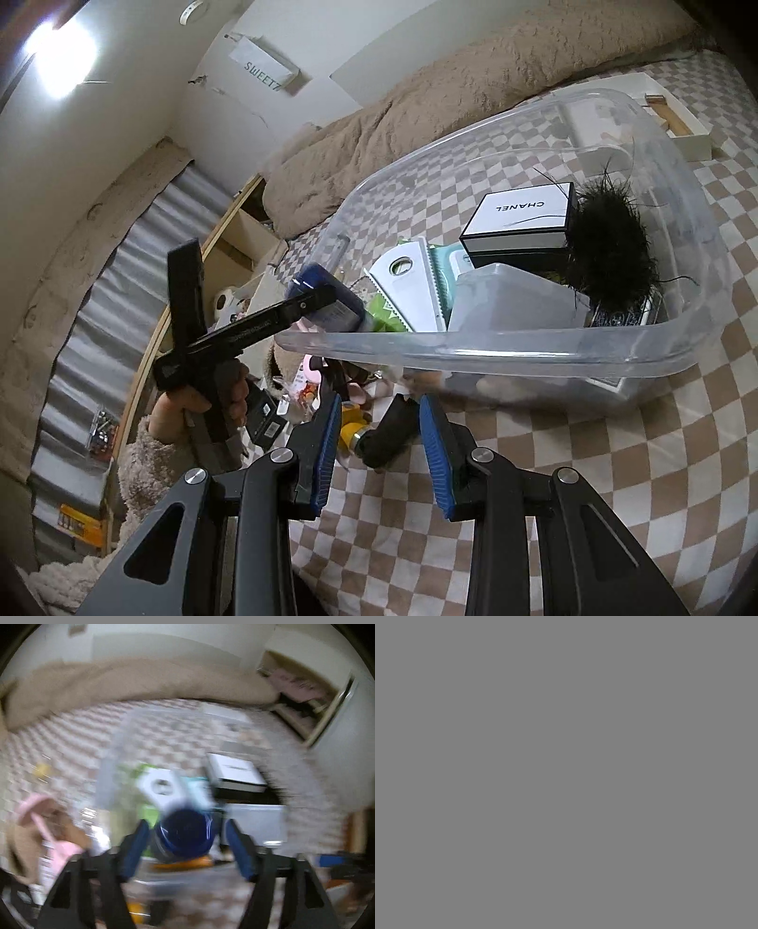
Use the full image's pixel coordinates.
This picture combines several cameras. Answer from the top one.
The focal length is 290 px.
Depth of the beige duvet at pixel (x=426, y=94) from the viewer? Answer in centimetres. 70.2 cm
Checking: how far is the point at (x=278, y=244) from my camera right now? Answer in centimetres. 121.9 cm
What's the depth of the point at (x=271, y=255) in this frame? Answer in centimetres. 119.3 cm
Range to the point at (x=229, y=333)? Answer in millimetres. 200 mm
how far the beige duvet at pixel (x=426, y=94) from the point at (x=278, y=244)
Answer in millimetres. 875 mm
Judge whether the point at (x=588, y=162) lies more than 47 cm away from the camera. No
